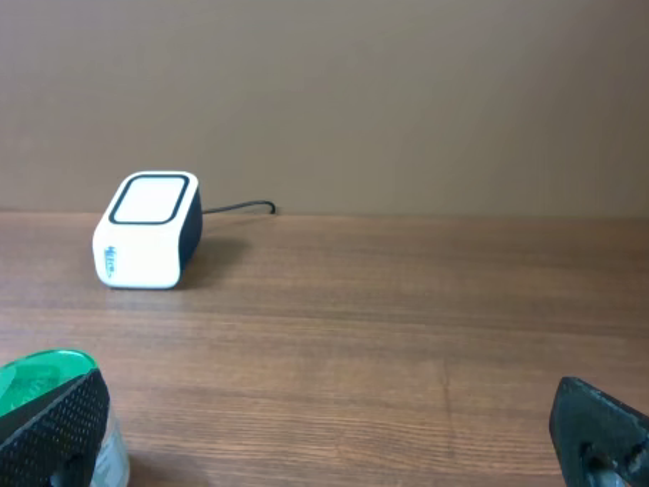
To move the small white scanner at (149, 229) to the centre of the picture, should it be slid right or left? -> Right
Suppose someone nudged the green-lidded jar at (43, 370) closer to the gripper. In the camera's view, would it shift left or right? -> Right
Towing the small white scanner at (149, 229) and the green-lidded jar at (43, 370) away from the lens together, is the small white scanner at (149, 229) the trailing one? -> No
